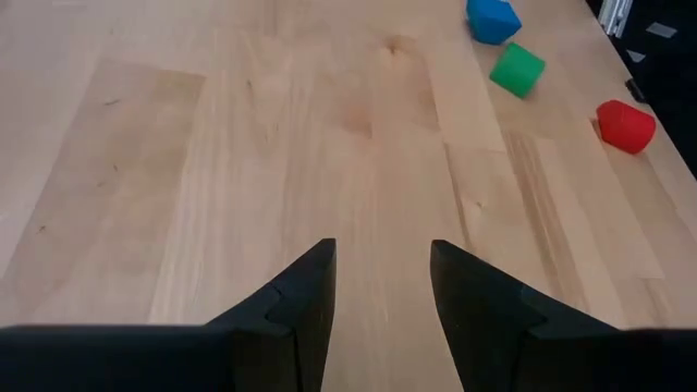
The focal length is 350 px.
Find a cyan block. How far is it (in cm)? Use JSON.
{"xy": [494, 22], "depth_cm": 27.2}
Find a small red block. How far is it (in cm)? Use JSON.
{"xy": [627, 125], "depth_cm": 26.0}
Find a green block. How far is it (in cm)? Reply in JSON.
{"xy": [518, 66], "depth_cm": 25.5}
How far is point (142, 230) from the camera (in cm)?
14.0
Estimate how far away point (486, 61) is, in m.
0.276
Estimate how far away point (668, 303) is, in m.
0.204
